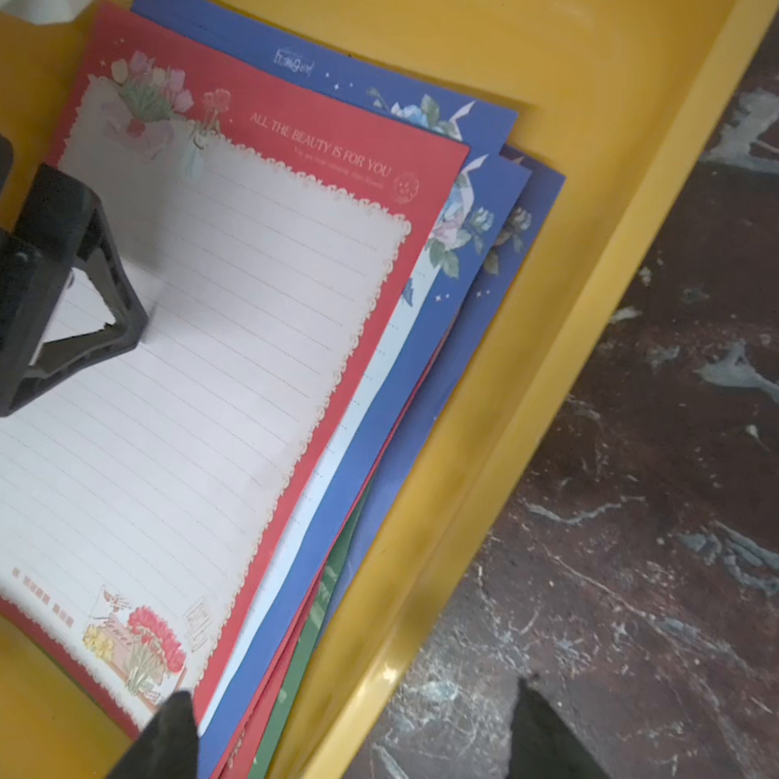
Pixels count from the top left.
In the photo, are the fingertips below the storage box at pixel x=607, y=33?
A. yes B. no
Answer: A.
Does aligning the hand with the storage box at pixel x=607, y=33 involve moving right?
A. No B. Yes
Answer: B.
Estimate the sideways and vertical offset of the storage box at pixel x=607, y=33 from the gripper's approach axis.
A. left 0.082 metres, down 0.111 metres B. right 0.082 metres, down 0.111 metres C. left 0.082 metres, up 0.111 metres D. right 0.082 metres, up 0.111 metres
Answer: D.
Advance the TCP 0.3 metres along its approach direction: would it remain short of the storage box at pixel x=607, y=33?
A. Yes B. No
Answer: B.
